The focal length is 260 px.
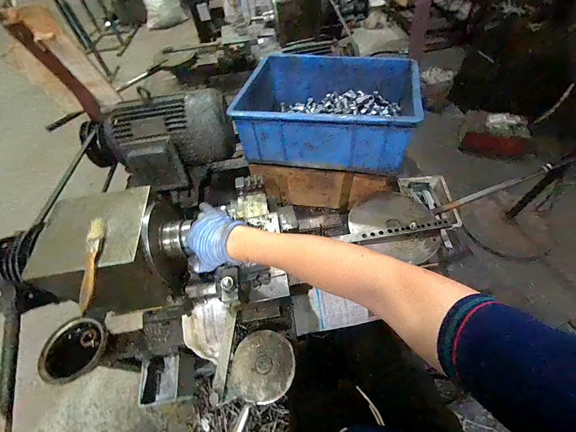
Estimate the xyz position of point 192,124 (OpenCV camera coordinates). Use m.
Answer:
(-0.237, -0.229, 0.657)

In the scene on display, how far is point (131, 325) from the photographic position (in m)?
0.62

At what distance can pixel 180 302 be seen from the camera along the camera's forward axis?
1.744 ft

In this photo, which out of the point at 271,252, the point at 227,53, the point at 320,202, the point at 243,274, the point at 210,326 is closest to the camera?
the point at 271,252

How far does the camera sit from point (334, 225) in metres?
0.62

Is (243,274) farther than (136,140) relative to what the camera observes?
No

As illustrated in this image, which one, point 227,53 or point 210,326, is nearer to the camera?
point 210,326

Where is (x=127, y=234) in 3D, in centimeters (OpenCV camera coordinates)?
(-26.1, 3.0, 42.8)

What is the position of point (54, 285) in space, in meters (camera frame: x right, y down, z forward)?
(-0.436, 0.129, 0.492)

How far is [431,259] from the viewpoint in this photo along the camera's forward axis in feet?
2.24

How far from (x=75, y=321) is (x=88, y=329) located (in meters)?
0.03

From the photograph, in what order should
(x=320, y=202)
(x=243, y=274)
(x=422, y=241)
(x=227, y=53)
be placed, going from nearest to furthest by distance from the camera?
(x=243, y=274), (x=422, y=241), (x=320, y=202), (x=227, y=53)

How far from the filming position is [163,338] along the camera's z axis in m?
0.63

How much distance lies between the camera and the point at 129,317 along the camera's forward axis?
62.6cm

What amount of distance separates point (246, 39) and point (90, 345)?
1.15 m

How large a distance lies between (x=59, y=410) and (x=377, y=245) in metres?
1.55

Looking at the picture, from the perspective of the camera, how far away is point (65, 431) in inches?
44.78

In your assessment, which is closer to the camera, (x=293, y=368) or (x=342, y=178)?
(x=293, y=368)

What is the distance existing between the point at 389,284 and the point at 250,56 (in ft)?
3.68

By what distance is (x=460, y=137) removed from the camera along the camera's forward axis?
1.91 m

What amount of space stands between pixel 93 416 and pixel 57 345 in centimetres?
89.9

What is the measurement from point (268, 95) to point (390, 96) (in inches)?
13.72

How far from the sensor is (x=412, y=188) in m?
0.78
